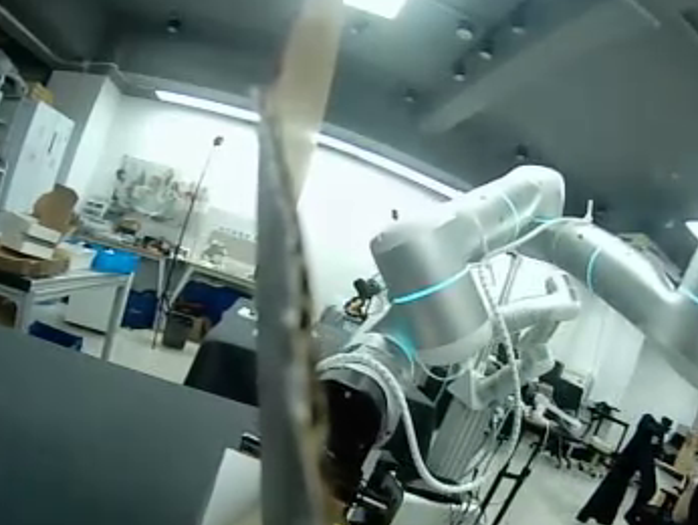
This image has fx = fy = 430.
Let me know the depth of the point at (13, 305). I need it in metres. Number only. 1.52
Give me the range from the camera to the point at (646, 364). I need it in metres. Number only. 4.52
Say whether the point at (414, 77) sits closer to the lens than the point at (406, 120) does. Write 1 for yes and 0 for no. 1
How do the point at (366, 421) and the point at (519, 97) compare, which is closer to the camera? point at (366, 421)
